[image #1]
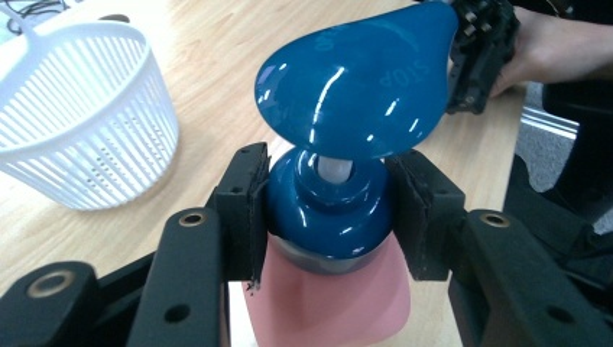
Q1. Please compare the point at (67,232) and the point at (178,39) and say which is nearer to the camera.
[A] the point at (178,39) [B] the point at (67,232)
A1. B

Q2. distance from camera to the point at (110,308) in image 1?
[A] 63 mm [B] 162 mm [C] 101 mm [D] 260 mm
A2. A

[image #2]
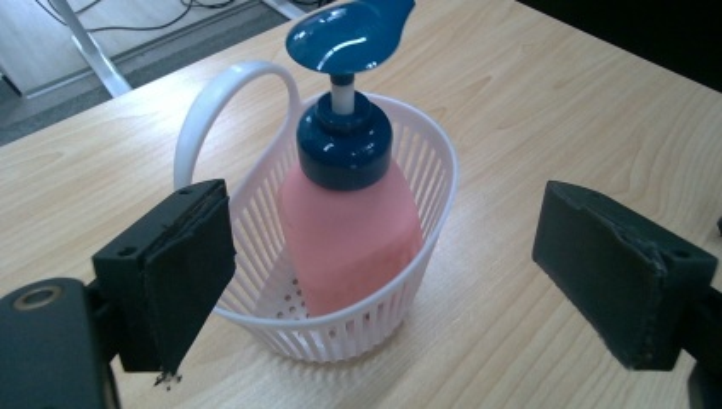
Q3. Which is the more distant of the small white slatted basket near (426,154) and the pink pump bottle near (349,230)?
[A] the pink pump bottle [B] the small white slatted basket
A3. B

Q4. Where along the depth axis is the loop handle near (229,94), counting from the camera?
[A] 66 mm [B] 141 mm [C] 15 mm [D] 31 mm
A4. B

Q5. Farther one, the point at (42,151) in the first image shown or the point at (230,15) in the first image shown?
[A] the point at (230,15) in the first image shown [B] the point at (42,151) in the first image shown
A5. A

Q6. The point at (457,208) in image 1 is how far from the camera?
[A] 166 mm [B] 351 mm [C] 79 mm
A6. C

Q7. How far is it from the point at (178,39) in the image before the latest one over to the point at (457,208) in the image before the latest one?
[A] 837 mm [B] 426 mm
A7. B

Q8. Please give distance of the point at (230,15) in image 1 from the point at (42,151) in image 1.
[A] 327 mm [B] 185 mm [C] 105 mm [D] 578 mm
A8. A

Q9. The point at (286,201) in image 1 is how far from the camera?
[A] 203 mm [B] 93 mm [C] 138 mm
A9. B

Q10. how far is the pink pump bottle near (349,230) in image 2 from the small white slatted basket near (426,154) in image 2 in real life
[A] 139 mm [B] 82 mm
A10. B

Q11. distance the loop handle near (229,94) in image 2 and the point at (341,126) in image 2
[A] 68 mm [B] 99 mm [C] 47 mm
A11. C

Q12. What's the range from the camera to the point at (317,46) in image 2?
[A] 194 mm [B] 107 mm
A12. B

